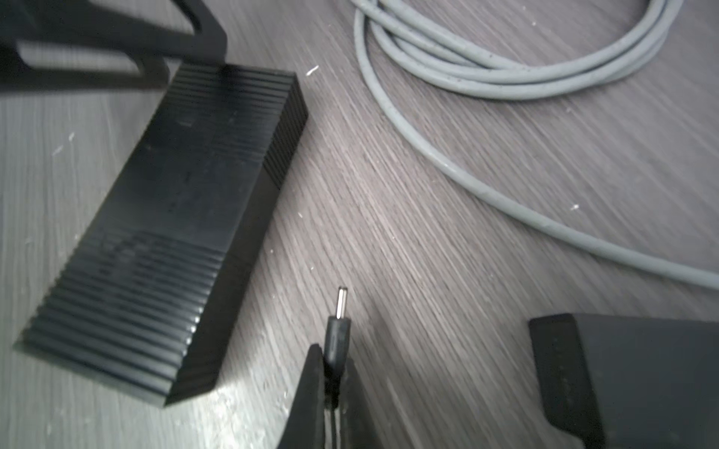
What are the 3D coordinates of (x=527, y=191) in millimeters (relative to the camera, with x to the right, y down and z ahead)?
(91, -16, 125)

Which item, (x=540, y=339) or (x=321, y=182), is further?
(x=321, y=182)

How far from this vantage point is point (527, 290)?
0.110 metres

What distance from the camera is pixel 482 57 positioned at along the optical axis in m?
0.139

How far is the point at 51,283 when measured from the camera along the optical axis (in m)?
0.130

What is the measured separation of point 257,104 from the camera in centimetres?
12.3

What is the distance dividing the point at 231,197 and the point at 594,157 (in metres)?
0.179

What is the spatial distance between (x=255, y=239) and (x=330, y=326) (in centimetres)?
5.8

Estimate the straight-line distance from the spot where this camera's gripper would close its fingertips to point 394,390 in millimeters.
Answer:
25

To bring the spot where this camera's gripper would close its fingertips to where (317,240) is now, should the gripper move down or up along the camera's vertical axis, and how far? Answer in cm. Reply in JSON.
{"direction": "up", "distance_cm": 4.4}

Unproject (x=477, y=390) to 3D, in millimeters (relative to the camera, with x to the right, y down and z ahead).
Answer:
(53, 61, 99)

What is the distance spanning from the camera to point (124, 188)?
11.4 cm

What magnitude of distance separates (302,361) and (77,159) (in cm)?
18.1

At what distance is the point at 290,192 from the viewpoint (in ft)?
0.444

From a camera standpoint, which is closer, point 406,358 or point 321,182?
point 406,358

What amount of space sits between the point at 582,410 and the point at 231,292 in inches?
5.07

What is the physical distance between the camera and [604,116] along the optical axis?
0.136 metres

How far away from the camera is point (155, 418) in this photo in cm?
10.5

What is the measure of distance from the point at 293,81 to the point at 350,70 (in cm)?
5.3

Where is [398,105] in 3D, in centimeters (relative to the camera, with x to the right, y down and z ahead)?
(3.2, -6.7, 15.0)

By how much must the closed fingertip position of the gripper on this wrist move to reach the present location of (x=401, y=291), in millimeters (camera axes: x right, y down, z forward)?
(27, -23, 19)

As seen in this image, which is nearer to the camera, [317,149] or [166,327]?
[166,327]

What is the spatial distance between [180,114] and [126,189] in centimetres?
4.2

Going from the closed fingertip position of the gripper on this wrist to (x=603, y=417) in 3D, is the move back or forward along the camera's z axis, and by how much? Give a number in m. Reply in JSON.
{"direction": "back", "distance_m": 0.021}

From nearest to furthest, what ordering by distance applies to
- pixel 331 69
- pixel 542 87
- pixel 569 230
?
pixel 569 230, pixel 542 87, pixel 331 69

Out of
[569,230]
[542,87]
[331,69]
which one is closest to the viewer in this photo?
[569,230]

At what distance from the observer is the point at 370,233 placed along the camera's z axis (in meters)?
0.124
